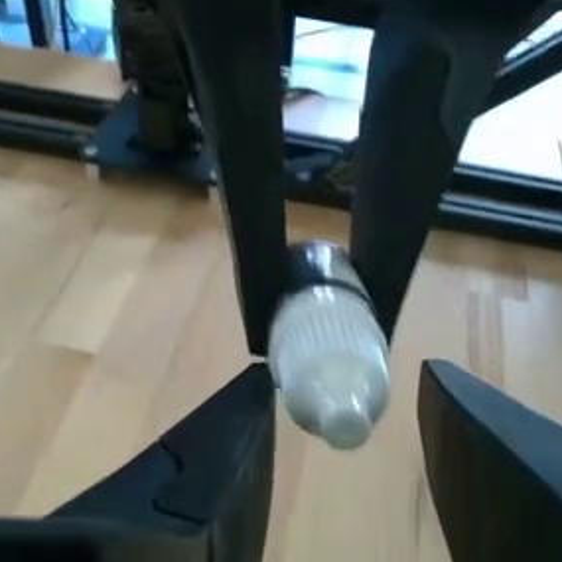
<question>What width must the gripper clear to close on the white cap @ (336,367)?</question>
<answer>0.017 meters.</answer>
